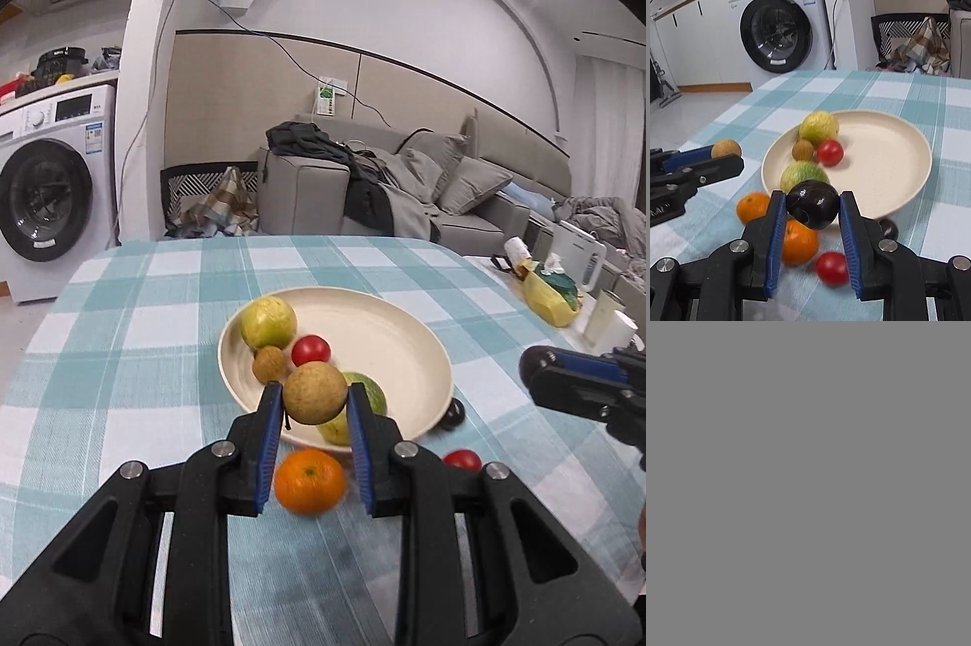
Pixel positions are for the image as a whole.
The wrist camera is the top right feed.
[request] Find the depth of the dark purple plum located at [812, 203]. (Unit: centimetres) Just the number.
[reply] 11.6
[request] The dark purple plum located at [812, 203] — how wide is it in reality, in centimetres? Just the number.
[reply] 2.6
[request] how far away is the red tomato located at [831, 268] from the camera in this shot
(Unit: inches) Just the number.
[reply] 6.7
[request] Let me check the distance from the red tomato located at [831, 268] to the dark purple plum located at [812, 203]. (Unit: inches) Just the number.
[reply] 3.5
